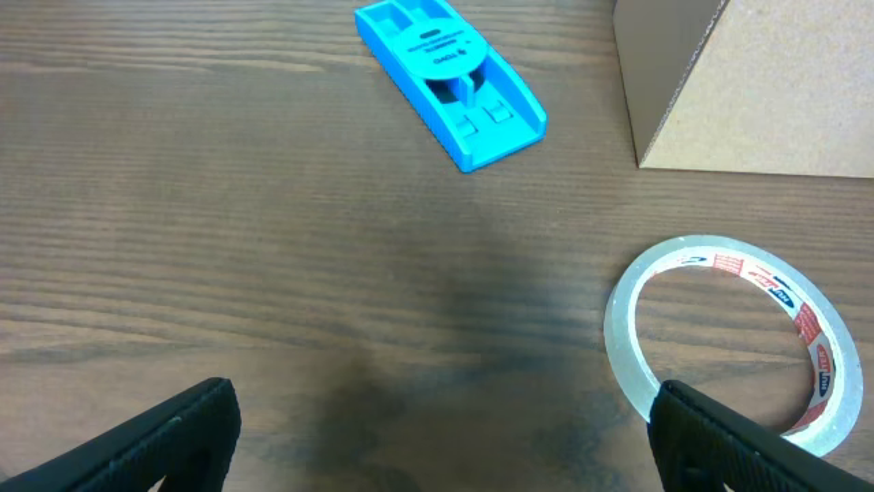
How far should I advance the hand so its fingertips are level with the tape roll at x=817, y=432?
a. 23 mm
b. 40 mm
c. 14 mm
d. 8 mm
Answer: b. 40 mm
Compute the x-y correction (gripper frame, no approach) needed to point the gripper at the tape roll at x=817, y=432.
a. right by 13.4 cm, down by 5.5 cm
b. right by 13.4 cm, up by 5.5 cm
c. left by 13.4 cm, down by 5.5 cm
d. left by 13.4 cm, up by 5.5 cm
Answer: a. right by 13.4 cm, down by 5.5 cm
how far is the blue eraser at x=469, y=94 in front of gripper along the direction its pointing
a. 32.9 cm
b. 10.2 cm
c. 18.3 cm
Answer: c. 18.3 cm
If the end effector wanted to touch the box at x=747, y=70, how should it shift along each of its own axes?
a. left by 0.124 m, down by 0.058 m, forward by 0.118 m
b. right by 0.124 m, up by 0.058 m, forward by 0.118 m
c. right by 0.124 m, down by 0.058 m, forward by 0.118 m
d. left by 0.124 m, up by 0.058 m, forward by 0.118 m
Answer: b. right by 0.124 m, up by 0.058 m, forward by 0.118 m
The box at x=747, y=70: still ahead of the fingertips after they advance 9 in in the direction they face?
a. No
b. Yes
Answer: a. No
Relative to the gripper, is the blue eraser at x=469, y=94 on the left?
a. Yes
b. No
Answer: b. No
